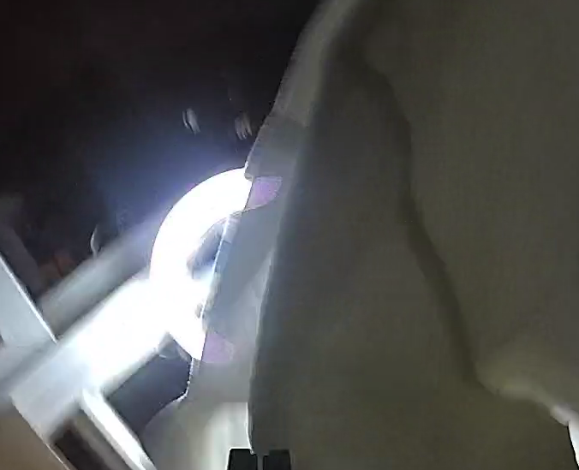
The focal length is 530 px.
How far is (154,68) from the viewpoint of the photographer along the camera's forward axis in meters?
0.78

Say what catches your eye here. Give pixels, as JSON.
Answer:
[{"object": "white shirt", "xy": [473, 225]}]

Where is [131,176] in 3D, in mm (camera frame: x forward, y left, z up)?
(737, 225, 88)

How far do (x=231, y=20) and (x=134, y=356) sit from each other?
58.1 cm

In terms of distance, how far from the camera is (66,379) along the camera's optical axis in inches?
23.62

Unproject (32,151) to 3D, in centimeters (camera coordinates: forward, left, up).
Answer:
(66.7, 35.0, 12.7)

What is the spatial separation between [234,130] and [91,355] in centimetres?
41.6

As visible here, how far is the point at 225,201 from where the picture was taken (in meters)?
0.63

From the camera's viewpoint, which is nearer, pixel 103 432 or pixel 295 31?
pixel 103 432

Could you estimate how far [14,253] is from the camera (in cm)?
63.9

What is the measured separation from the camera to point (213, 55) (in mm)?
836

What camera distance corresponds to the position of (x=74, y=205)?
68.9 centimetres

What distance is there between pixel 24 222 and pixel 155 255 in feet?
0.64

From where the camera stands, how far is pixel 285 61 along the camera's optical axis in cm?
90.9

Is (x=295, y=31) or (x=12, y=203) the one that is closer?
(x=12, y=203)

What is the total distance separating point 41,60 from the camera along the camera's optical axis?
68.5 centimetres

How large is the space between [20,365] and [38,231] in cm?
18.6
